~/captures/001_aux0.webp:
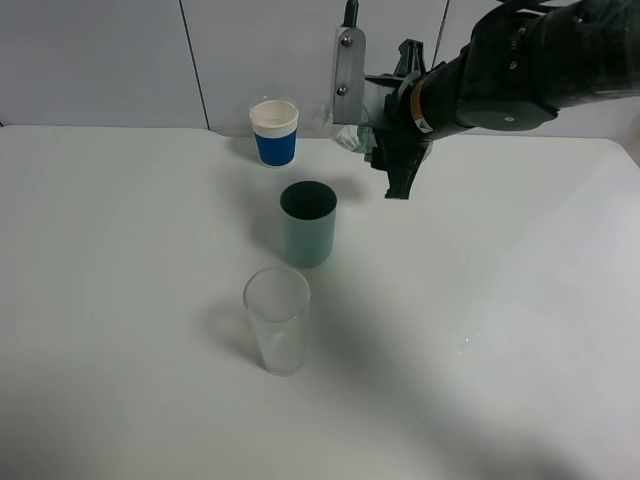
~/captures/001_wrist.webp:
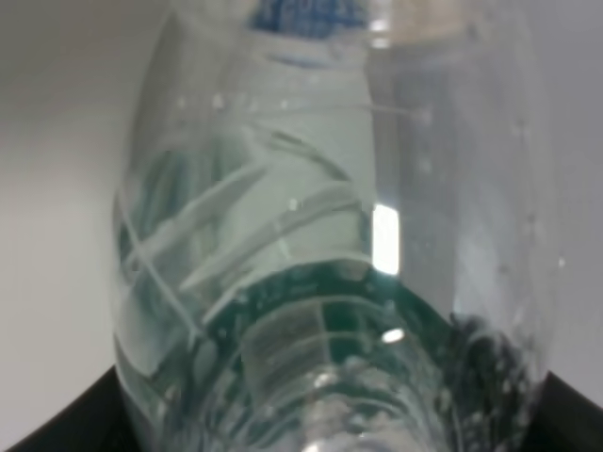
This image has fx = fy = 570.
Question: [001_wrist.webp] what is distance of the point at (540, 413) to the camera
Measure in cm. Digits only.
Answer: 8.1

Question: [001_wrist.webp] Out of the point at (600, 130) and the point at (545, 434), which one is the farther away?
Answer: point at (600, 130)

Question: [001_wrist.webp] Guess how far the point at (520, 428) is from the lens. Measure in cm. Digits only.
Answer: 8.5

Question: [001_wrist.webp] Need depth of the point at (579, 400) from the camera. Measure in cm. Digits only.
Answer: 8.4

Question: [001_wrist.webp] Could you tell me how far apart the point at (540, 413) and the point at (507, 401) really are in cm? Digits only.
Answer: 0.9

